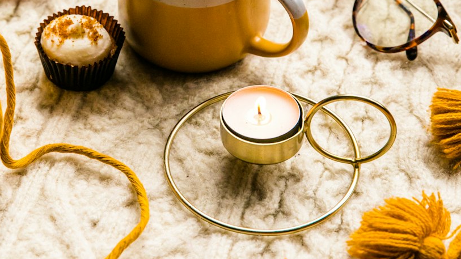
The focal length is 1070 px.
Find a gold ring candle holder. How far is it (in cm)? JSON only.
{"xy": [279, 149], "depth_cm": 56.2}
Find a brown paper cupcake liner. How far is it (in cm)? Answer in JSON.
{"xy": [86, 71], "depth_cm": 60.7}
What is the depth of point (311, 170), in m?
0.584
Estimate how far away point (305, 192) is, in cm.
57.4
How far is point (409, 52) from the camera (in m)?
0.644
